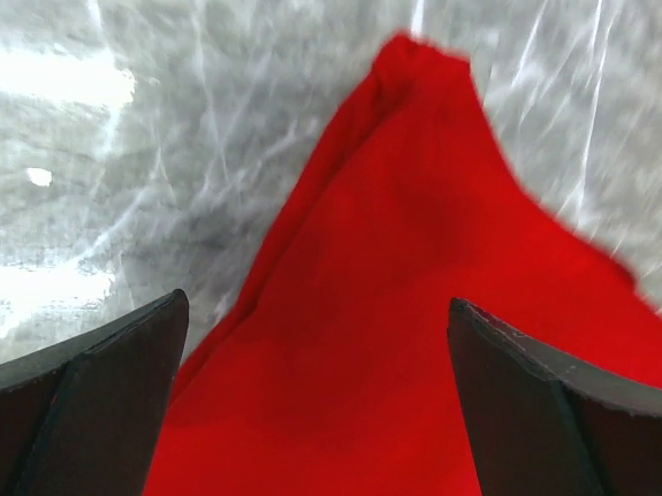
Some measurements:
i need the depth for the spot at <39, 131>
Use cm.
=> 16.1 cm
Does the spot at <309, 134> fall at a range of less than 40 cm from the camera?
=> Yep
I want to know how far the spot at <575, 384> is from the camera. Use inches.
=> 3.1 in
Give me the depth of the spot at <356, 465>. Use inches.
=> 9.0 in
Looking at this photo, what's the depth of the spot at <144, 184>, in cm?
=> 17.7 cm
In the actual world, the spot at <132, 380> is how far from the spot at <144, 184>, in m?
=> 0.091 m
